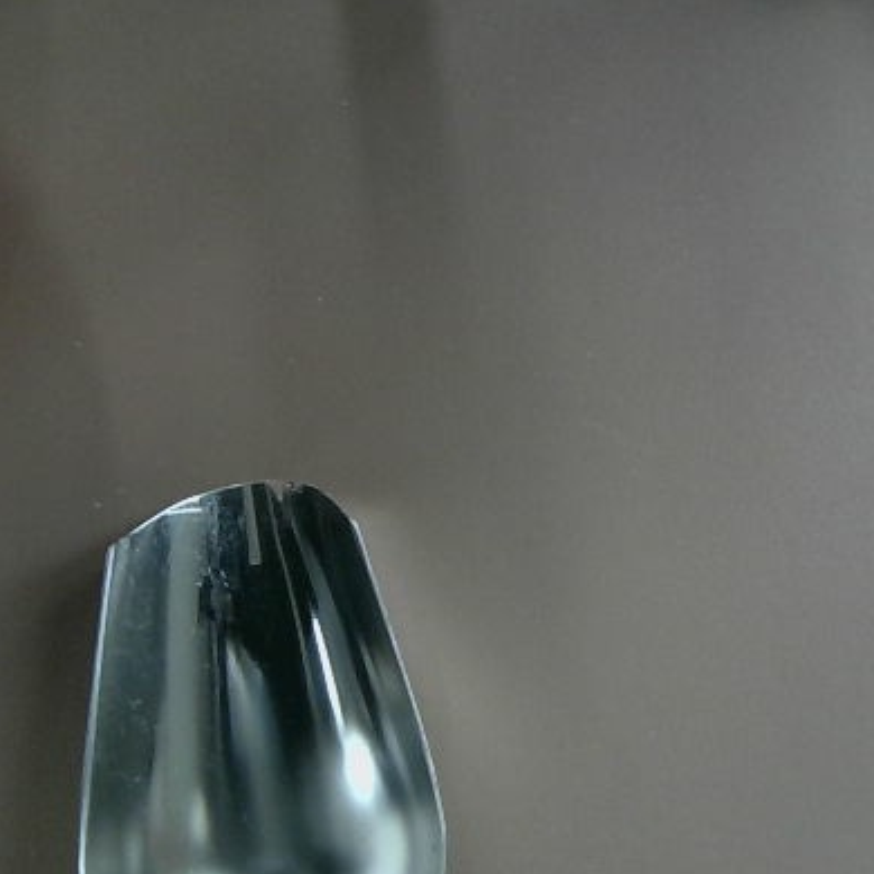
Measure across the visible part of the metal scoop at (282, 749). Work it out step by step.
True span ≈ 9.1 cm
Edges: (88, 749), (426, 749)
Span in pixels = 426 - 88 = 338 px
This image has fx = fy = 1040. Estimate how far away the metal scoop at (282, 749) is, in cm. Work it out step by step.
Distance from the camera = focal length × true span / span in pixels = 1040 × 9.1 / 338 = 28.0 cm
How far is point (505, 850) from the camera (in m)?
0.31
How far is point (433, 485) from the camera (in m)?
0.30
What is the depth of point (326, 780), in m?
0.29
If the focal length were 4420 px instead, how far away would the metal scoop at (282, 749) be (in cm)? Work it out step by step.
Distance from the camera = focal length × true span / span in pixels = 4420 × 9.1 / 338 = 119.0 cm
